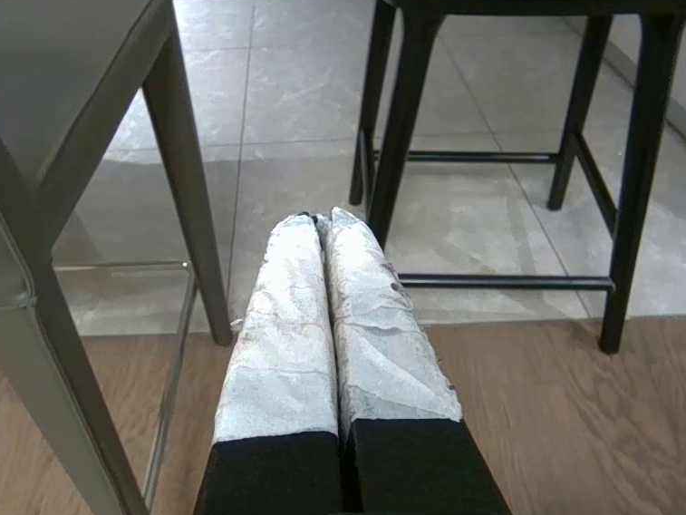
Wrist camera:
**Can you measure the surface at 310,46 to the surface at 592,378?**
~1.3 m

**Can you measure the surface at 52,113 to the surface at 103,177?**
~1.0 m

**Can you measure the surface at 102,213 to the surface at 20,350?**
~1.0 m

**Please report the distance between the lens and the surface at 20,350.**
~0.3 m

**What distance is the surface at 285,99 from the camera at?**
~1.6 m

